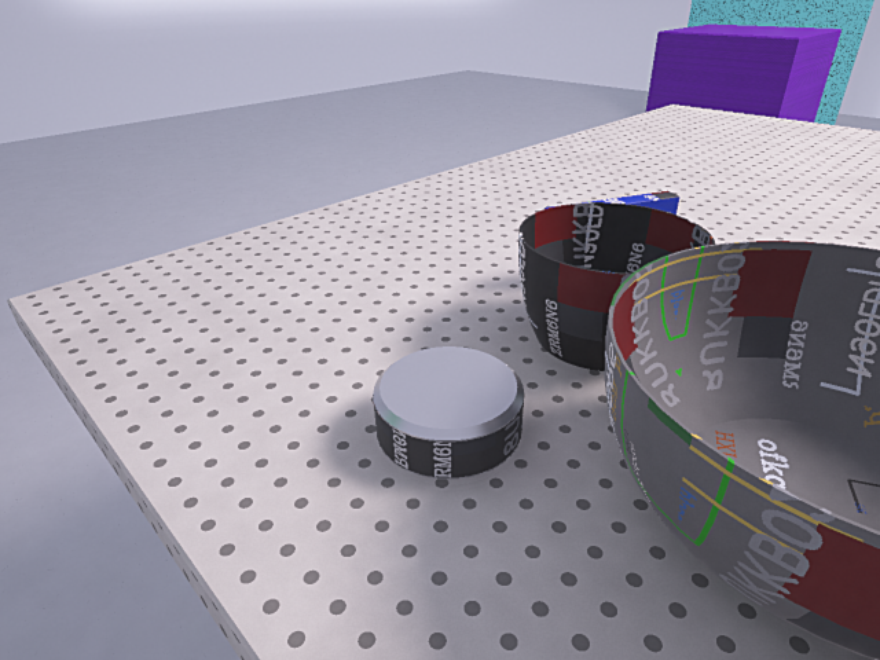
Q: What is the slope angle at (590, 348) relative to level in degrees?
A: Around 72 deg.
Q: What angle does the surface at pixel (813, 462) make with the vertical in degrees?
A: Around 90 deg.
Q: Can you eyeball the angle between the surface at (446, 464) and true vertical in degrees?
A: Around 0 deg.
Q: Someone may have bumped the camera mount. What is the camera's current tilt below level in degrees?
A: Around 31 deg.
